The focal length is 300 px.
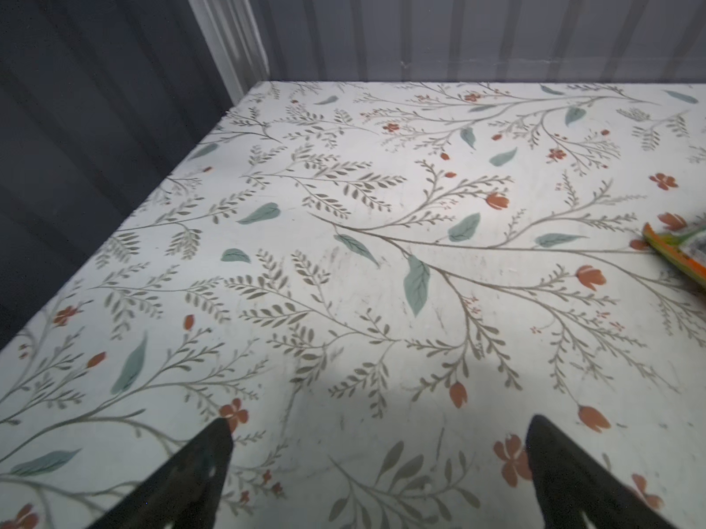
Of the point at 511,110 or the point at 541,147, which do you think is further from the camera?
the point at 511,110

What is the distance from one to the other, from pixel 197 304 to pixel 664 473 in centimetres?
23.9

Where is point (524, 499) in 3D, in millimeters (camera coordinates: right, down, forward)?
(67, 85, 109)

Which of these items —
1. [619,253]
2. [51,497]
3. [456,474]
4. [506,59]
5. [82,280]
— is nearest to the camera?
[456,474]

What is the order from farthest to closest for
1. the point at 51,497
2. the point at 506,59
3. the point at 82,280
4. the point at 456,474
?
the point at 506,59 > the point at 82,280 > the point at 51,497 > the point at 456,474

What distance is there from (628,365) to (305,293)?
0.17 metres

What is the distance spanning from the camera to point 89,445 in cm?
15.2

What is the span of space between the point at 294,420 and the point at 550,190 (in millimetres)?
215

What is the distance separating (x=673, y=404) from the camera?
0.12 metres

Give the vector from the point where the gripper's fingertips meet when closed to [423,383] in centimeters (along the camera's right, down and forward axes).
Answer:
(2.7, 0.3, 4.7)

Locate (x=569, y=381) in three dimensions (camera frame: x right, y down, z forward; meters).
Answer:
(0.101, 0.051, 0.129)

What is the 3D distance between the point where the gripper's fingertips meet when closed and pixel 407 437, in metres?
0.04

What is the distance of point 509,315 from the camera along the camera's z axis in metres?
0.15

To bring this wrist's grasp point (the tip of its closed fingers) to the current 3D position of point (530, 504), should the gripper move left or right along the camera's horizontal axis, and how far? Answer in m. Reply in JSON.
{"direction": "right", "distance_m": 0.061}

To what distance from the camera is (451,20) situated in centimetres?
31.6

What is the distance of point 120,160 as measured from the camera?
0.29 meters

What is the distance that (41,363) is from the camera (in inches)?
7.25

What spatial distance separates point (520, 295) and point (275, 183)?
0.657 ft

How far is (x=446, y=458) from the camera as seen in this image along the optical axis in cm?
12.2

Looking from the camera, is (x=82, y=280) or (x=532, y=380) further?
(x=82, y=280)

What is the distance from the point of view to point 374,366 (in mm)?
150

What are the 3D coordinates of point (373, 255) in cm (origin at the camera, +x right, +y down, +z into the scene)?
(1.4, -0.5, 19.2)

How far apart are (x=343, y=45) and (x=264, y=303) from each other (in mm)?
334

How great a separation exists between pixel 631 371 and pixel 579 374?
2.3 cm

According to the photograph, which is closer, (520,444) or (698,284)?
(520,444)

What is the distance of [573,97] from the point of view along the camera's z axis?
0.27 m

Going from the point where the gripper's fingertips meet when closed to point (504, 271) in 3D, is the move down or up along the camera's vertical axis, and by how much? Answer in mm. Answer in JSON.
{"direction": "up", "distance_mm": 47}
